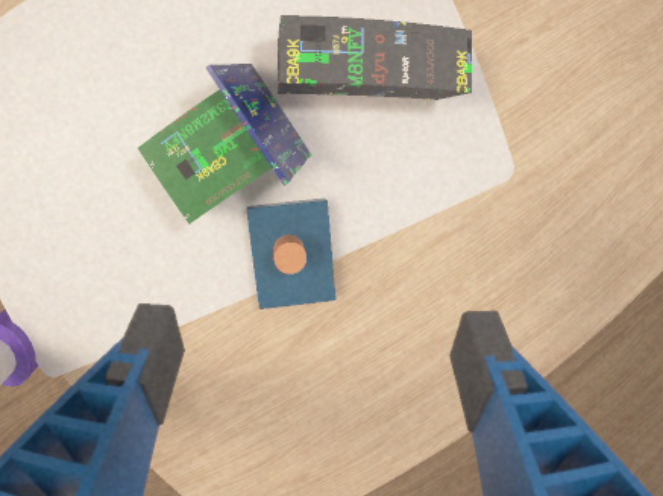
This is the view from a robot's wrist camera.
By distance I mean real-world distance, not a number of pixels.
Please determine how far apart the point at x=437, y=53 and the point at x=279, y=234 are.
234 millimeters
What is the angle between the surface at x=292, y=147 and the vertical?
18°
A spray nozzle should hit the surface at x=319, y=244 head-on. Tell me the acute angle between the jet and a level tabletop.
90°
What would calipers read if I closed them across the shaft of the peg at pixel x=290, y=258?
31 millimeters
